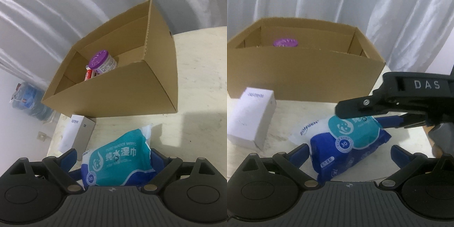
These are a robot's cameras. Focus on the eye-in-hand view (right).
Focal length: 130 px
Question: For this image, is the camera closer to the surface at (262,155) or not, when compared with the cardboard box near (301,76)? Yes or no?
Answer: Yes

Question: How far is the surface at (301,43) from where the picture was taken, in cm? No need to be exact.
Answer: 35 cm

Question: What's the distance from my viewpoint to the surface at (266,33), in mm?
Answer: 302 mm

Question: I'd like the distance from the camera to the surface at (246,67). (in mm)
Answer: 198 mm

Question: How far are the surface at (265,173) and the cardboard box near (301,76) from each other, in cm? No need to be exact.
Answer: 21 cm

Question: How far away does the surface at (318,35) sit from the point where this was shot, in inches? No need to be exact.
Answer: 14 in

